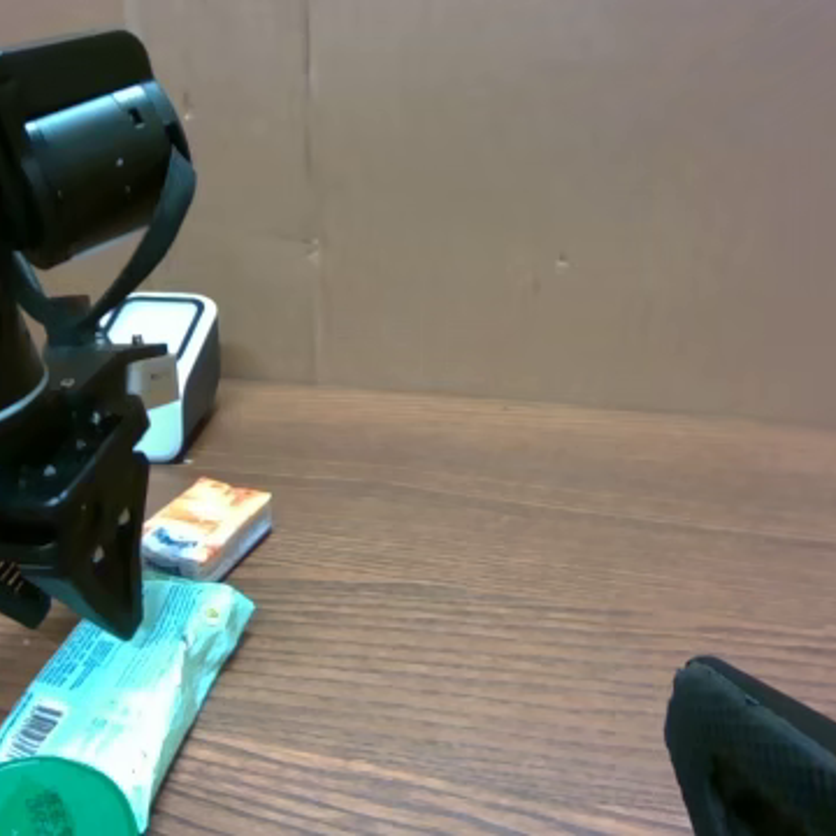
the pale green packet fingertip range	24 centimetres
